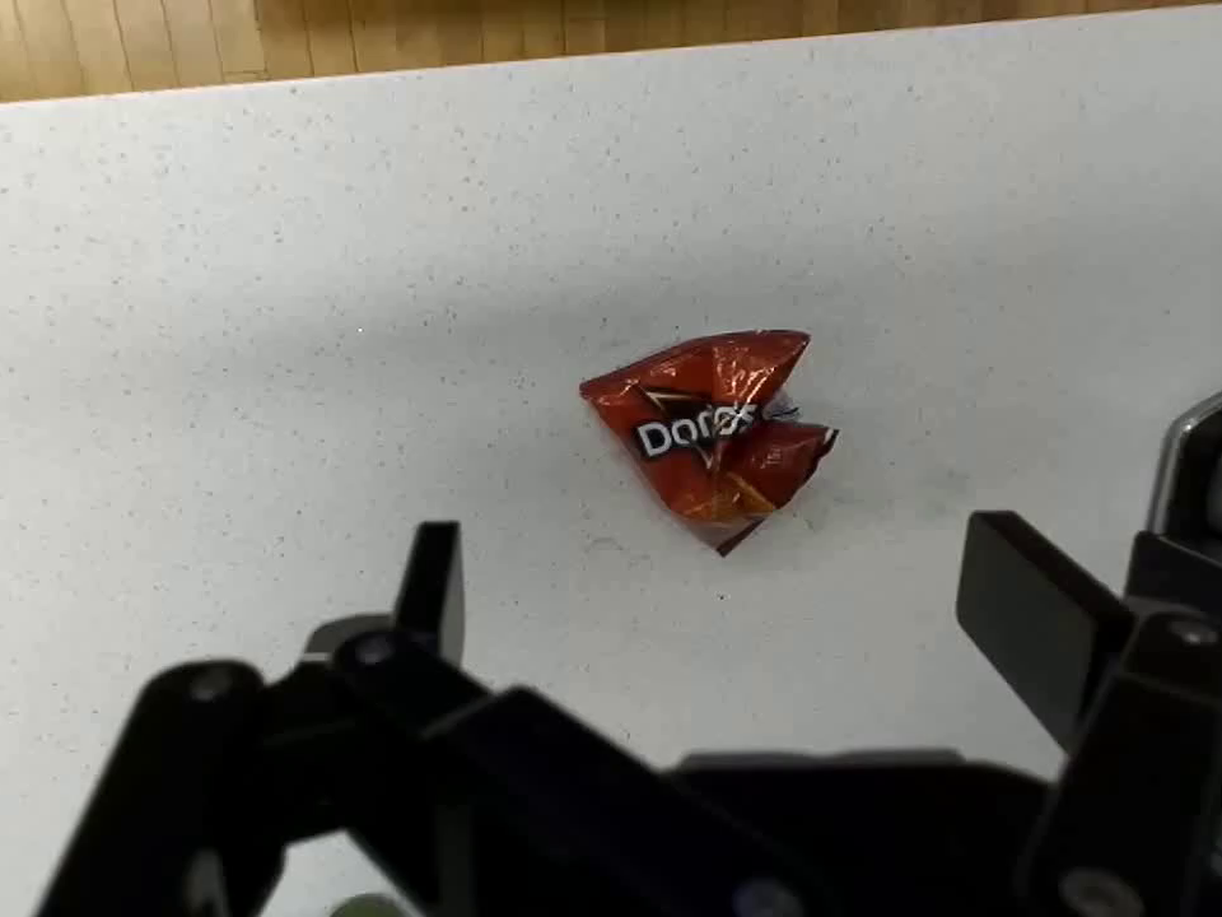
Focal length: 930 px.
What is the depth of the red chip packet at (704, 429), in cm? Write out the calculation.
Actual span: about 11.7 cm
Opposite edges: (645, 475), (801, 355)
Apparent span = sqrt((801 - 645)^2 + (475 - 355)^2) = 197 px
Depth = focal length * actual span / apparent span = 930 * 11.7 / 197 = 55.2 cm
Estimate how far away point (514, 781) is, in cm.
8.6
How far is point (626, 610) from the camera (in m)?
0.61
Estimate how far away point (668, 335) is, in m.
0.55
